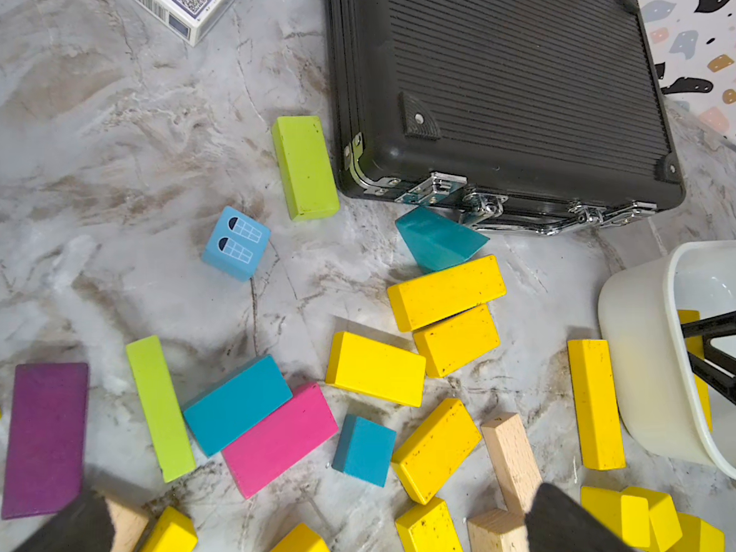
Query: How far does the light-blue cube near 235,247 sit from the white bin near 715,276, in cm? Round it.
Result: 49 centimetres.
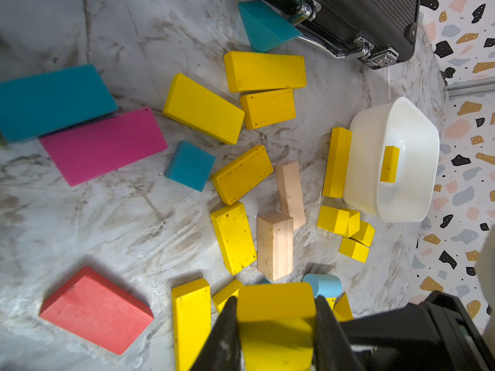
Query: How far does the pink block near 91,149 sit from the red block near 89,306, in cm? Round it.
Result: 9 centimetres.
